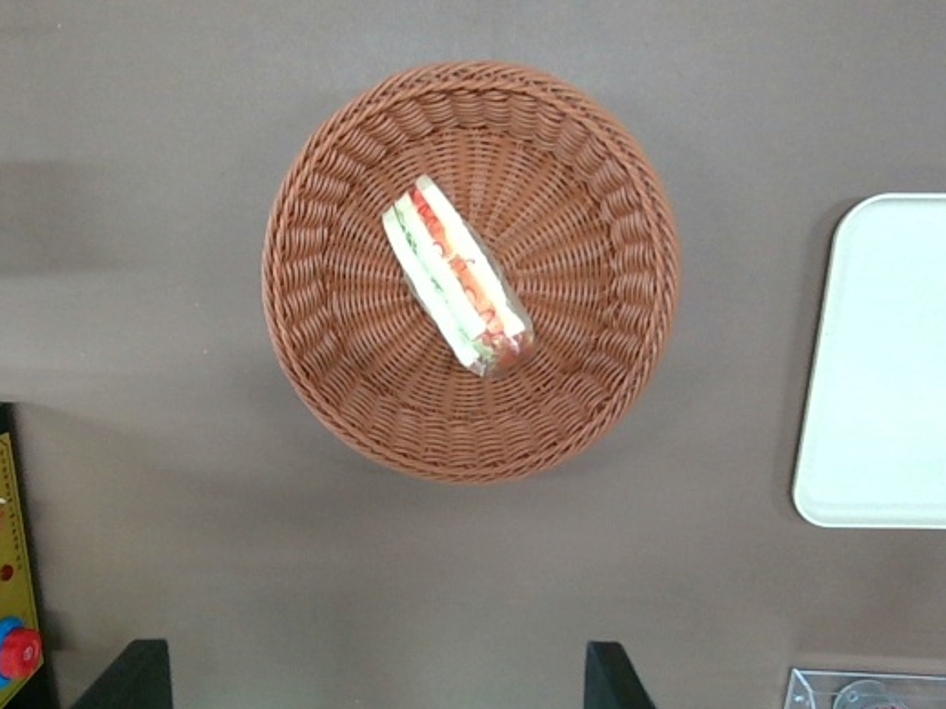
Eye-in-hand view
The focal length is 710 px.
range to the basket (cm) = 53.2
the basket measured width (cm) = 28.9
